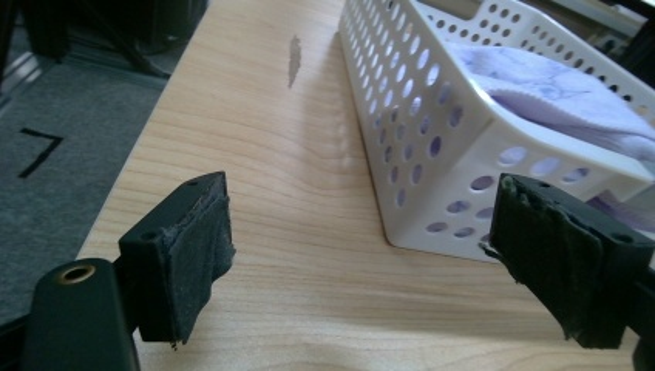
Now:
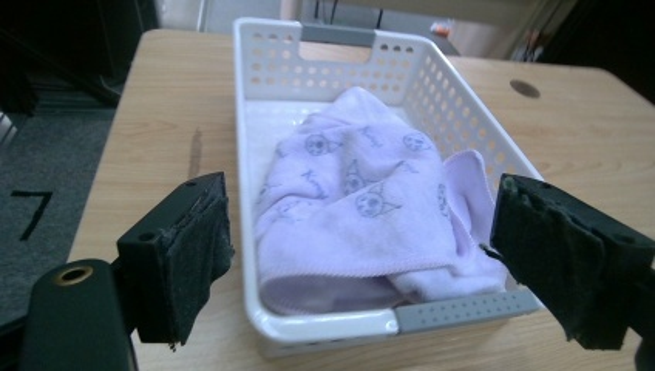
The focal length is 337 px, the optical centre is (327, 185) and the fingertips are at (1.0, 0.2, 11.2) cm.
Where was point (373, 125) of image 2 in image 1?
[507, 49]
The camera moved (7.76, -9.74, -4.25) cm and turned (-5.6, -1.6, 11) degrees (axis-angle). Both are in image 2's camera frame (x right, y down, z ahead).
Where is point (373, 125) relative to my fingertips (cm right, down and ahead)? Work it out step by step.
Same point in image 1: (507, 49)
Lens distortion: small
With the camera's turn undone = (507, 49) rotated by (5.6, 1.6, -11) degrees = (494, -29)
Disparity in y = -29 - 125 = -154 px
Pixels from centre = -29 - 185 = -214 px
Depth = (focal length * move down - pixels from centre * move ahead) / disparity = (337 * (-9.74) - (-214) * (-4.25)) / (-154) = (-3282.38 - 909.5) / (-154) = -4191.88 / (-154) = 27.2 cm
Right of the camera = (x - centre x) * depth / focal length = (373 - 327) * 27.2 / 337 = 3.7 cm
Down from the camera = (y - centre y) * depth / focal length = (125 - 185) * 27.2 / 337 = -4.8 cm
From the fingertips = (right, down, depth) - fingertips = (3.7, -4.8, 27.2) - (1.0, 0.2, 11.2) = (2.7, -5.0, 16.0) cm
Between the fingers? no
